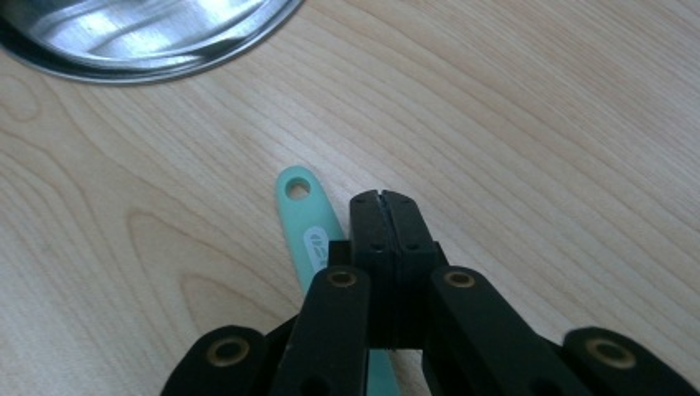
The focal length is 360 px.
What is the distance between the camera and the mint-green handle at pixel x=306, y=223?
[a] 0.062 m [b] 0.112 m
[b] 0.112 m
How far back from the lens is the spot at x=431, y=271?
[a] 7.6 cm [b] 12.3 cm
[a] 7.6 cm
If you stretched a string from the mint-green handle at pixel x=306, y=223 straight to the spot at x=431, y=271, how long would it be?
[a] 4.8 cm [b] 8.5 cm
[a] 4.8 cm
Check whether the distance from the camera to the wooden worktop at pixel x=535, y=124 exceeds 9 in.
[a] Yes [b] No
[b] No
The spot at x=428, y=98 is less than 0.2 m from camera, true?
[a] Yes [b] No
[a] Yes
